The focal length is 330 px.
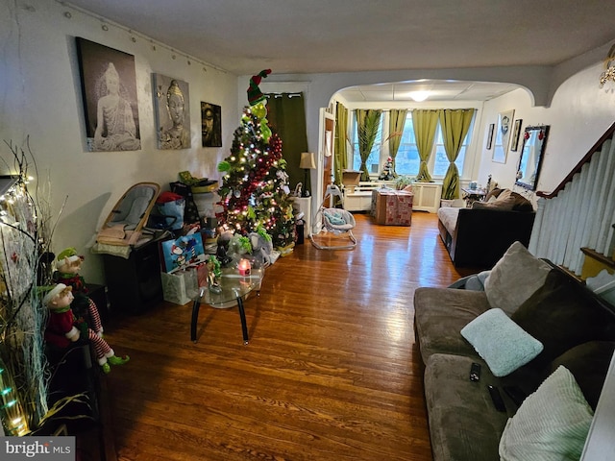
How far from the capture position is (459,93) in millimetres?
6230

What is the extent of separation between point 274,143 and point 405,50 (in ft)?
5.79

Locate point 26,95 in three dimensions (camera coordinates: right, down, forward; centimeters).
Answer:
(-191, -92, 223)

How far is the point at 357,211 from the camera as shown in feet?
24.8

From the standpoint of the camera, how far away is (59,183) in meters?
2.51

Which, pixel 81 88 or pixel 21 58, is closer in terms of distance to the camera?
pixel 21 58

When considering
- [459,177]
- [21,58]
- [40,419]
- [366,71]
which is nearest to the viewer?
[40,419]

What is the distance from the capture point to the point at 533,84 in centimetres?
421

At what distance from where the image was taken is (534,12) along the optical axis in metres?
2.43

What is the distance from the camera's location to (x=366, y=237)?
18.3 ft

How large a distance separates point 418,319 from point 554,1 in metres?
2.35

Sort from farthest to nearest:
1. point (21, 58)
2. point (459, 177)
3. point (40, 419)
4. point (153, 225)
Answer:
point (459, 177), point (153, 225), point (21, 58), point (40, 419)

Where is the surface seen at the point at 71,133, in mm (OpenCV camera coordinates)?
(-1848, -764, 2570)

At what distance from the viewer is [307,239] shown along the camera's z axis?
5.34m

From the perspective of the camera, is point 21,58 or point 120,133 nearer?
point 21,58

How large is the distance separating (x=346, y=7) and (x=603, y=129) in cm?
260

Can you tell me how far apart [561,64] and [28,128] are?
211 inches

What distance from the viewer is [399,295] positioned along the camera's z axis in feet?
11.3

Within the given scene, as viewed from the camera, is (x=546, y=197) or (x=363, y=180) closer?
(x=546, y=197)

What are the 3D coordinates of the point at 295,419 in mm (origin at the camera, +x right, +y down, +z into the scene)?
(-69, 1085, 1886)

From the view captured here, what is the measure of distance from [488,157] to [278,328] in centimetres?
604

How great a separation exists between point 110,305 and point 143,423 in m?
1.49

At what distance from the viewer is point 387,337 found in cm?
269
